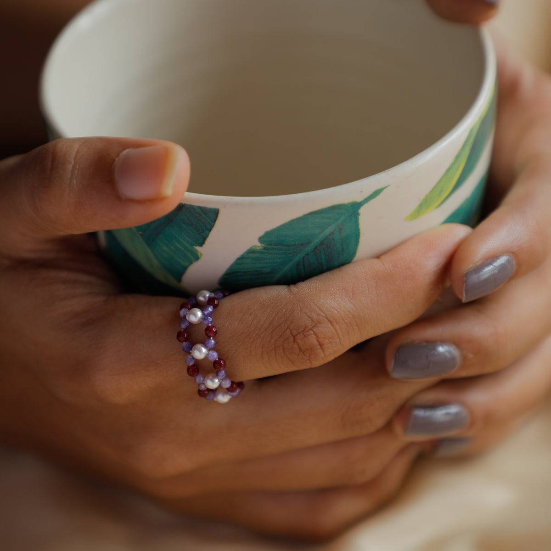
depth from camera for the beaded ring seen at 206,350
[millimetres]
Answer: 181 millimetres.
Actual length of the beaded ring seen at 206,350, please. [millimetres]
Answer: 20 millimetres.
